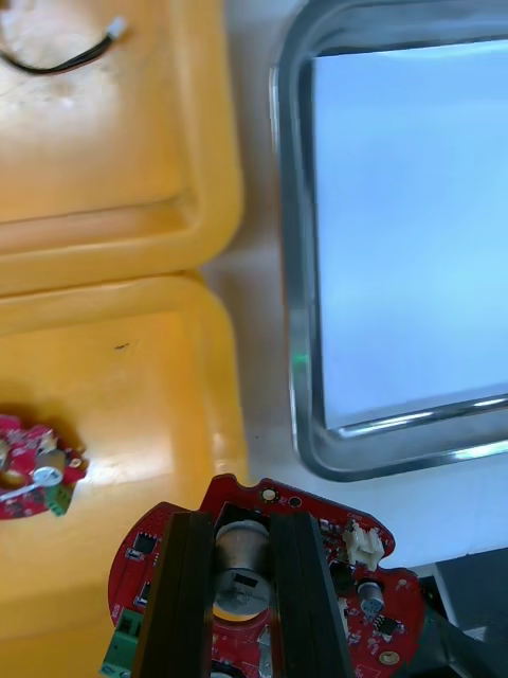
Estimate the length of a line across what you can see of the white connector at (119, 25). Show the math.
Real span: about 1.0 cm
Endpoints: (109, 36), (125, 19)
Span in the image = sqrt((125 - 109)^2 + (36 - 19)^2) = 23 px
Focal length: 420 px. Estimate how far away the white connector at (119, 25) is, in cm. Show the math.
Distance = focal length * real span / span in the image = 420 * 1.0 / 23 = 18.3 cm
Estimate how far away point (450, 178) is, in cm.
22.4
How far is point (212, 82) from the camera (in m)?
0.135
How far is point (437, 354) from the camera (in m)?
0.267
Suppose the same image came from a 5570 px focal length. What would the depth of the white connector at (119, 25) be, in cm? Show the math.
Distance = focal length * real span / span in the image = 5570 * 1.0 / 23 = 242.2 cm
